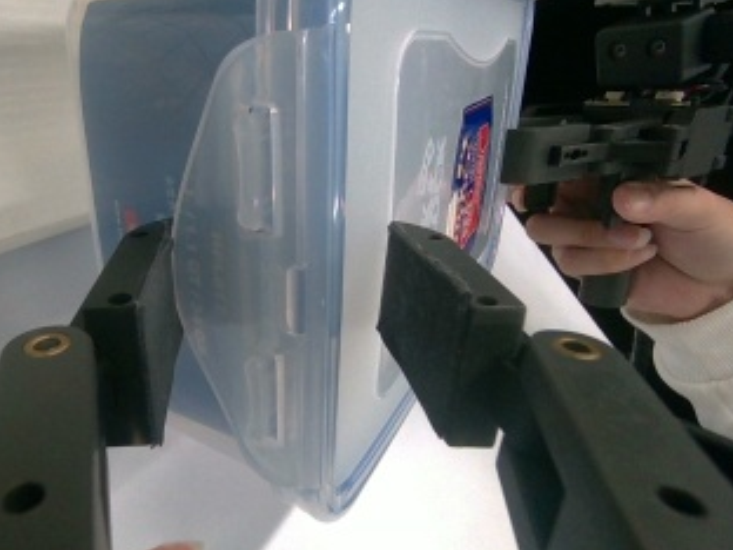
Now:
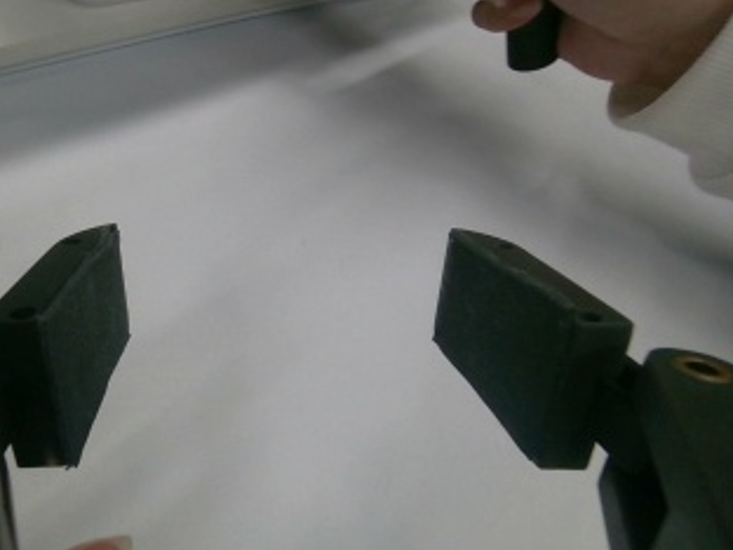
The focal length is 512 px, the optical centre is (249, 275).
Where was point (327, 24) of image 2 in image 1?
hidden
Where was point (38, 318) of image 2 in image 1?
on the gripper
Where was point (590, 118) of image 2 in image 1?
hidden
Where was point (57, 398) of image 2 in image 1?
on the gripper
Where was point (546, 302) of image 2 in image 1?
on the gripper
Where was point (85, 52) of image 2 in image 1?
[12, 239]
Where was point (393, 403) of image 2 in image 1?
out of view
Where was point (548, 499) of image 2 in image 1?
out of view
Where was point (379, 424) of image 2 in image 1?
out of view
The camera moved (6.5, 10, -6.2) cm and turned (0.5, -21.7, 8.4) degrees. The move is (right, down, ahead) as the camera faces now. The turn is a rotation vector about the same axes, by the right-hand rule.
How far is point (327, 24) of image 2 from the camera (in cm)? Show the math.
In image 1: hidden, so can't triangulate
Depth by eye ≈ 31.6 cm
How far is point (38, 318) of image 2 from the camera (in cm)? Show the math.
In image 1: it moves with the camera, so can't triangulate
Depth by eye ≈ 7.1 cm
